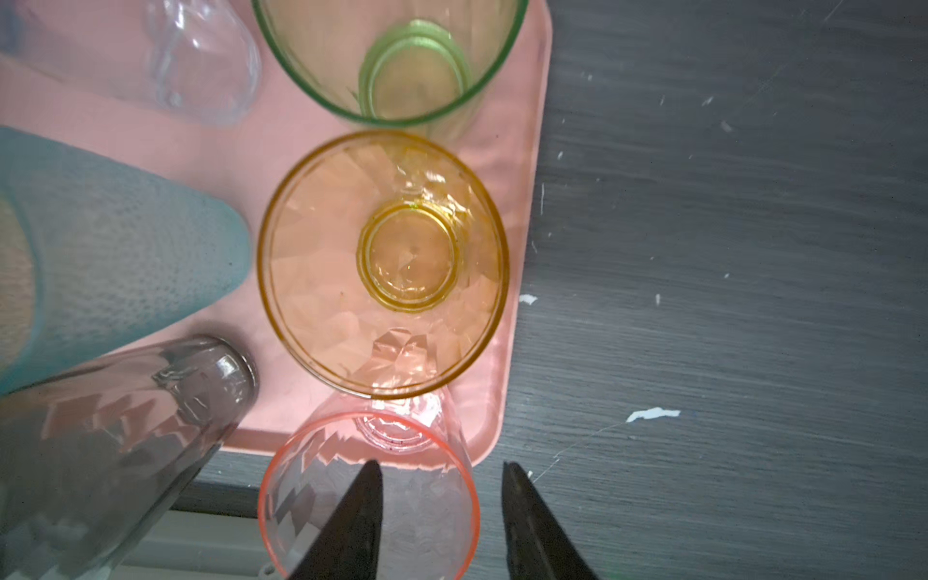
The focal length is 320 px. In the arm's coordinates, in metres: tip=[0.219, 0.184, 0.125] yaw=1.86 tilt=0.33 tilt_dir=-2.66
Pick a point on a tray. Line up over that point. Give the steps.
Tray: pixel (523, 151)
Where the gripper would land: (454, 350)
Error right in the image ~ 0.040 m
Error up in the image ~ 0.112 m
Image right, in the arm's axes = (cos(yaw), sin(yaw)) = (cos(1.86), sin(1.86)) = (-0.285, 0.958)
Image up, in the arm's axes = (-sin(yaw), cos(yaw)) = (-0.958, -0.285)
Move = error right * image right + error up * image up = 0.040 * (-0.285, 0.958) + 0.112 * (-0.958, -0.285) = (-0.119, 0.006) m
Target = tip + move = (0.219, 0.184) + (-0.119, 0.006) = (0.100, 0.190) m
Distance to move = sqrt((-0.119)**2 + 0.006**2) = 0.119 m
Lined up before the move (within 0.02 m)? 0.119 >= 0.02, so no
